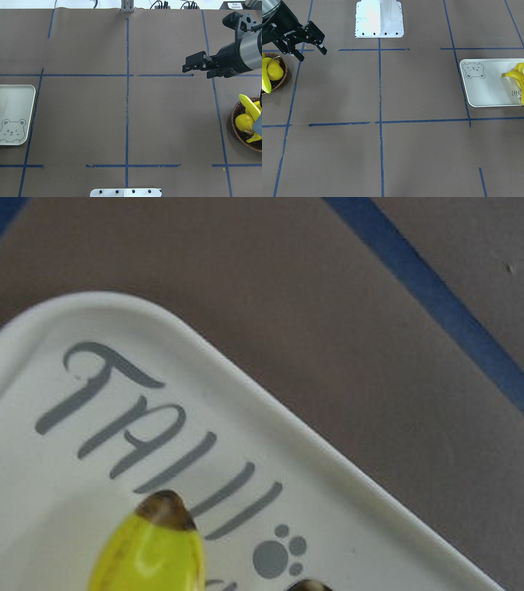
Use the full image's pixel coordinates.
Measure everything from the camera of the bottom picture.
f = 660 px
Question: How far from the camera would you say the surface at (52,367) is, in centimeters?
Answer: 17.4 centimeters.

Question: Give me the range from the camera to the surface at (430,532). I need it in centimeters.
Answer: 22.7 centimeters.

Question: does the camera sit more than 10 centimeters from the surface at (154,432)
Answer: Yes.

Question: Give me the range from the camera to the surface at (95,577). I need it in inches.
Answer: 6.9 inches.

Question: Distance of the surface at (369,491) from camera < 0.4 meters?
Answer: Yes.

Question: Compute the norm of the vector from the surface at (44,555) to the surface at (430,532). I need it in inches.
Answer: 5.0 inches.

